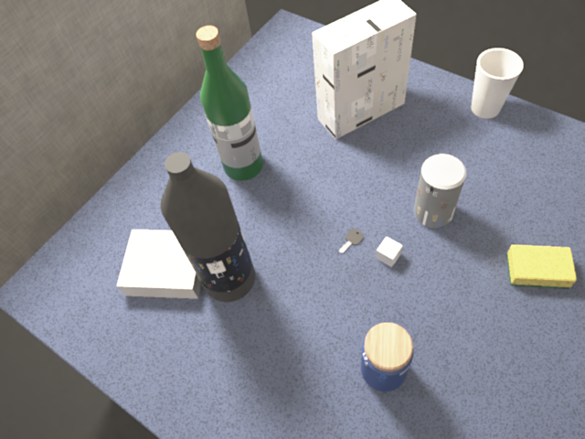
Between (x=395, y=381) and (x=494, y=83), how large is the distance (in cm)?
53.9

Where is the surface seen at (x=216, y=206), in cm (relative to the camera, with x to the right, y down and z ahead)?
(-9.4, -1.6, 64.4)

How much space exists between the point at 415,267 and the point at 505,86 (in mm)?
360

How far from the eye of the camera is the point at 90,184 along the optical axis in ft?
3.708

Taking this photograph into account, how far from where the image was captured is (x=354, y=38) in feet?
2.735

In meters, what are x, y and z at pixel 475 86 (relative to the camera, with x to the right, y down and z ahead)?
(0.333, -0.241, 0.949)

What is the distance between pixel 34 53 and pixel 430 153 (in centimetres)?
71.1

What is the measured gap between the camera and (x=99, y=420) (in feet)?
5.304

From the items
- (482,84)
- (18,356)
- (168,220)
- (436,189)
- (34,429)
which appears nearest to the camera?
(168,220)

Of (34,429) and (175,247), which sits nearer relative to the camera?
(175,247)

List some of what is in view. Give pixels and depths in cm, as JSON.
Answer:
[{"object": "box", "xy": [157, 267], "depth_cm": 84.0}, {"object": "key", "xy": [352, 239], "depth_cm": 87.8}, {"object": "bottle", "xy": [207, 229], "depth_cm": 65.0}, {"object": "jar", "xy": [386, 357], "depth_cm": 66.0}]

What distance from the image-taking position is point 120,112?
1106 millimetres

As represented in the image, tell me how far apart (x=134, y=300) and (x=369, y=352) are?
0.407 meters

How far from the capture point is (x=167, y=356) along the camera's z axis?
0.804 meters

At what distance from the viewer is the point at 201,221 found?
640 millimetres

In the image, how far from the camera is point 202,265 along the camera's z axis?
0.731 m

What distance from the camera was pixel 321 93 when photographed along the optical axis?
3.101ft

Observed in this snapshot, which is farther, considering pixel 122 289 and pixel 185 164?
pixel 122 289
